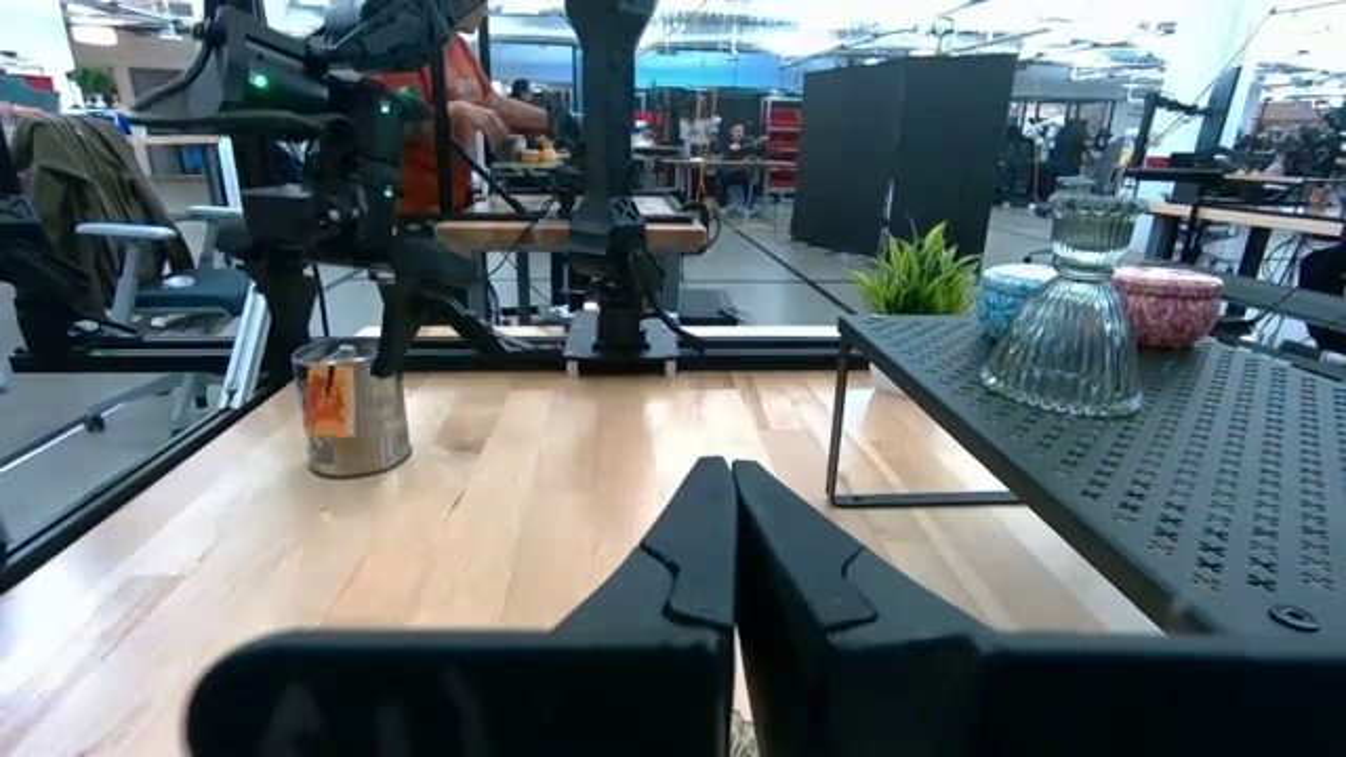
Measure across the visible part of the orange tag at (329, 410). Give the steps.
Physical size ≈ 5.5 cm
Opposite edges: (329, 364), (329, 436)
Apparent size = 436 − 364 = 72 px
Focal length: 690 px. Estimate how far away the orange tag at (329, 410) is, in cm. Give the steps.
Depth = focal length × physical size ÷ apparent size = 690 × 5.5 ÷ 72 = 52.7 cm
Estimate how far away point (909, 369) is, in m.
0.35
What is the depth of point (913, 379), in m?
0.34
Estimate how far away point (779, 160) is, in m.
4.58
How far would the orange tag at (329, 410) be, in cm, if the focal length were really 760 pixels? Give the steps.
Depth = focal length × physical size ÷ apparent size = 760 × 5.5 ÷ 72 = 58.1 cm
